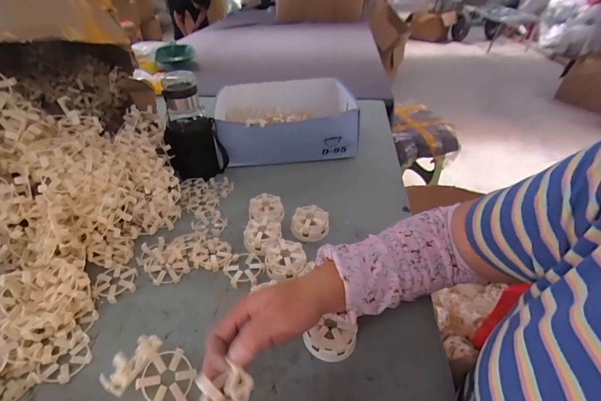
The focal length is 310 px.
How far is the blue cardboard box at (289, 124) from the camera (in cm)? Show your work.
Edge pixels: (215, 127), (359, 116)
Real size ≈ 37.2 cm
Apparent size = √((359 − 215)² + (127 − 116)²) = 144 px
Depth = focal length × real size / apparent size = 310 × 37.2 / 144 = 80.1 cm
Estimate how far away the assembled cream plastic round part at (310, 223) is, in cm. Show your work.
Edge pixels: (291, 223), (329, 223)
Real size ≈ 6.9 cm
Apparent size = 329 − 291 = 38 px
Depth = focal length × real size / apparent size = 310 × 6.9 / 38 = 56.3 cm
